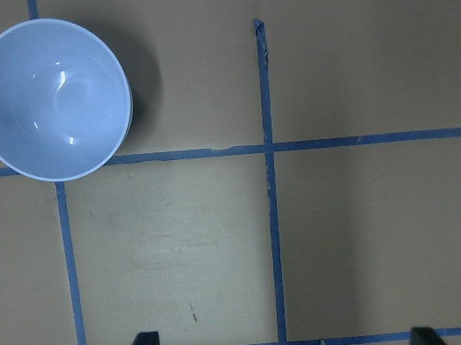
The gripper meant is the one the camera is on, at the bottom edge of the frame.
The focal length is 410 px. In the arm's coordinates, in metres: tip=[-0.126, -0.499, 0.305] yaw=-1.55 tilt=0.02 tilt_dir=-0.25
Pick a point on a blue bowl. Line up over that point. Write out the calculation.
Blue bowl: at (54, 101)
Going straight down, the gripper lands at: (261, 215)
Error right in the picture: about -0.223 m
Error up in the picture: about 0.133 m
Picture right, in the arm's axes = (cos(yaw), sin(yaw)) = (cos(-1.55), sin(-1.55)) = (0.021, -1.000)
Picture up, in the arm's axes = (-sin(yaw), cos(yaw)) = (1.000, 0.021)
Move = error right * picture right + error up * picture up = -0.223 * (0.021, -1.000) + 0.133 * (1.000, 0.021) = (0.128, 0.226) m
Target = tip + move = (-0.126, -0.499) + (0.128, 0.226) = (0.002, -0.273) m
Length of the move = sqrt(0.128^2 + 0.226^2) = 0.260 m
Already lined up (within 0.02 m)? 0.260 >= 0.02, so no
